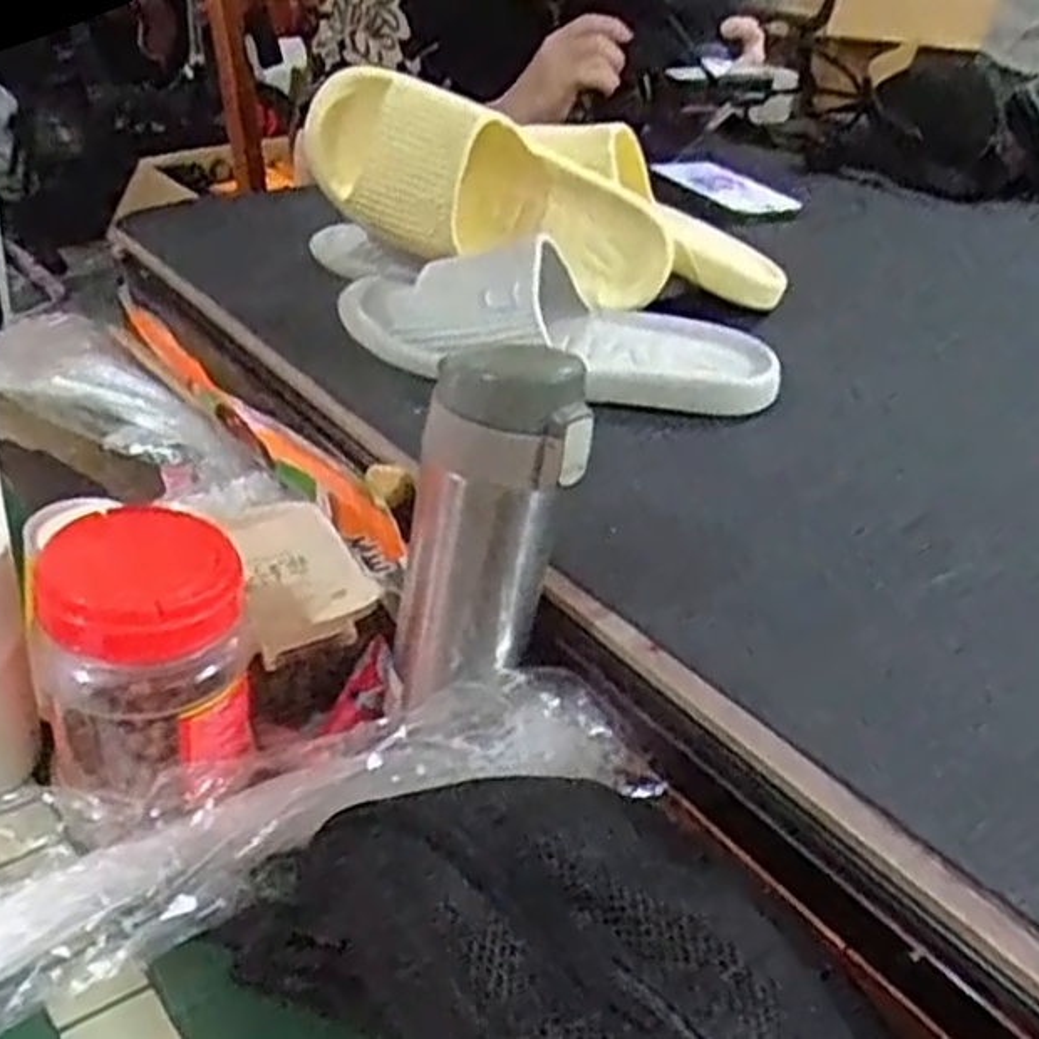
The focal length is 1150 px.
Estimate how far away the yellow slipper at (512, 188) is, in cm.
77.3
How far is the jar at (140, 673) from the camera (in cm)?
49.7
